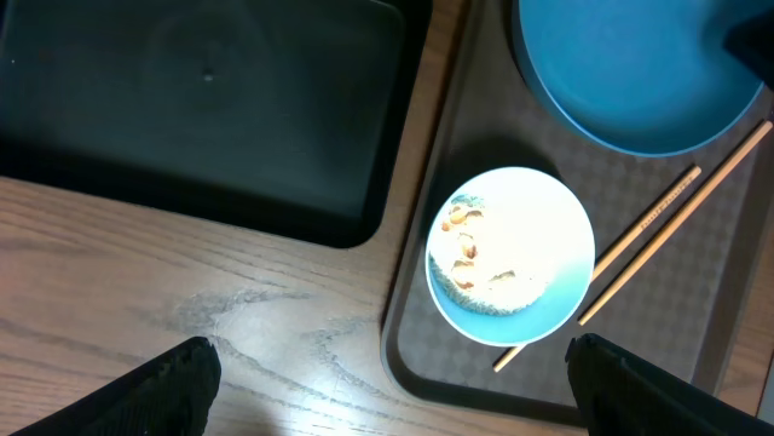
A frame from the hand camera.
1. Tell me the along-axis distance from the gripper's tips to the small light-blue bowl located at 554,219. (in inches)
7.2 inches
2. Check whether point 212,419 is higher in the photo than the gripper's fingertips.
no
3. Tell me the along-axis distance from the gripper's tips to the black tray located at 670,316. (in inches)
7.7 inches
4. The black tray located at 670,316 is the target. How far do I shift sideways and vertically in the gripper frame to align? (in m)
0.243 metres to the right and 0.152 metres down
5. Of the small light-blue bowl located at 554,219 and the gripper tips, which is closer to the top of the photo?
the small light-blue bowl located at 554,219
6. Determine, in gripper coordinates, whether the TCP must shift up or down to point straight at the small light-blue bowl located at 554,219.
down
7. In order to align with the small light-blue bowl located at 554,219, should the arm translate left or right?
right
